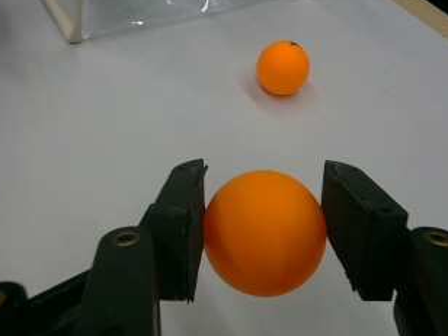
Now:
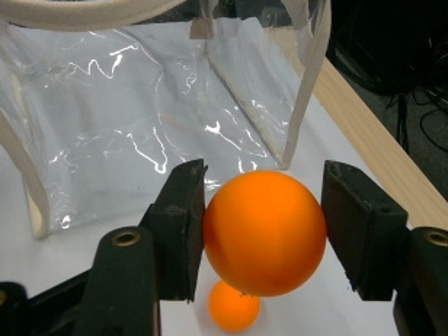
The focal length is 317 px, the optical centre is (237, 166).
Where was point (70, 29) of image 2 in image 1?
out of view
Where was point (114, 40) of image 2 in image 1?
out of view
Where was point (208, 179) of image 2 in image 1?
[231, 2]
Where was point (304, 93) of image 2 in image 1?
out of view
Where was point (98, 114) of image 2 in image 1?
out of view
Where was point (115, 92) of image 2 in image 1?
out of view
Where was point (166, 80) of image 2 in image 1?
out of view
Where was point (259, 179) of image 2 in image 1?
moved
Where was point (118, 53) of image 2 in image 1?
out of view
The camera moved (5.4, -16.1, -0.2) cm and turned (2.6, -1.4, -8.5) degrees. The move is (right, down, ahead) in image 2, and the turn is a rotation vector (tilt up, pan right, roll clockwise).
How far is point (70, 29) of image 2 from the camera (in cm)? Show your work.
Match in image 1: out of view, so can't triangulate
Depth by eye ≈ 11.2 cm
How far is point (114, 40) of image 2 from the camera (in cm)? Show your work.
Match in image 1: out of view, so can't triangulate
Depth by eye ≈ 38.0 cm
